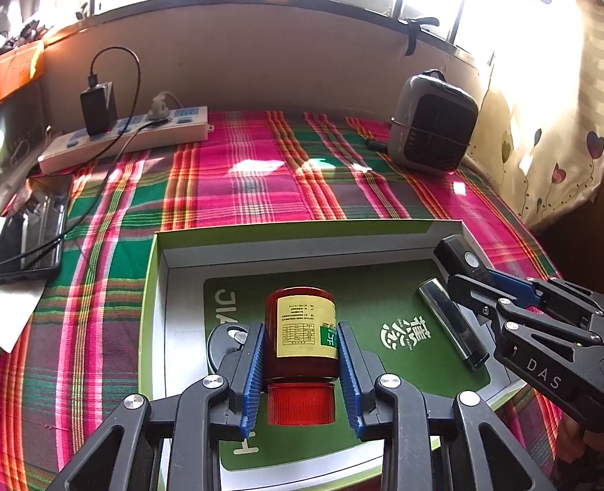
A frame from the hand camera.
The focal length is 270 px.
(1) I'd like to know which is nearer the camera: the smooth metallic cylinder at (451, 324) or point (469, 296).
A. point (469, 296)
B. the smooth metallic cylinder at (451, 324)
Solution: A
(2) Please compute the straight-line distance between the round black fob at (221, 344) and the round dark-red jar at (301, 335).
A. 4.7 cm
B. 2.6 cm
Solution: A
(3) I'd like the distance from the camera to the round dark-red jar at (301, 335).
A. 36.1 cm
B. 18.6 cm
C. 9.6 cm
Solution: C
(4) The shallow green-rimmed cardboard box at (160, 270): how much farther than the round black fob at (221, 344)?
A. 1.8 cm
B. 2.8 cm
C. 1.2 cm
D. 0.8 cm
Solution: B
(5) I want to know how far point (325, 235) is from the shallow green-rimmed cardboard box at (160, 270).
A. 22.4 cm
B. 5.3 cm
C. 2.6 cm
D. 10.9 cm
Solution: D
